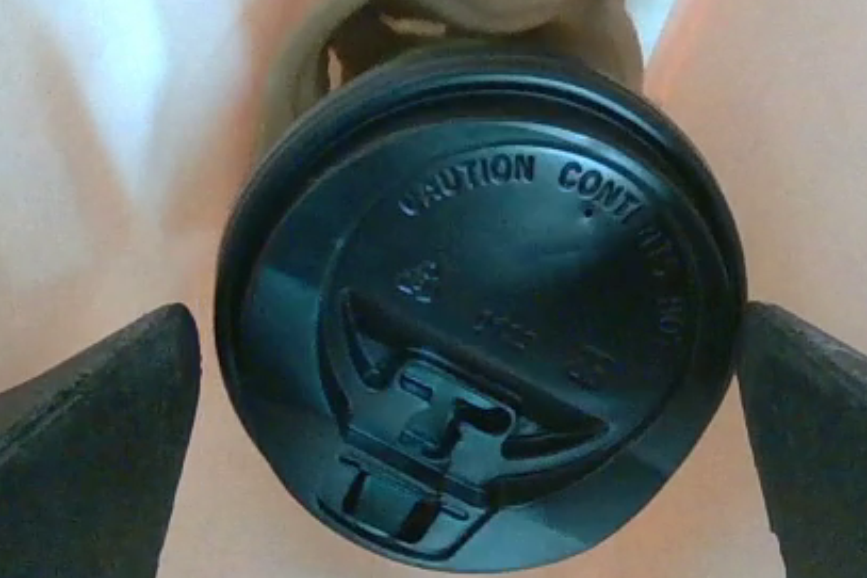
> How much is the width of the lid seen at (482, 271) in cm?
approximately 8.1 cm
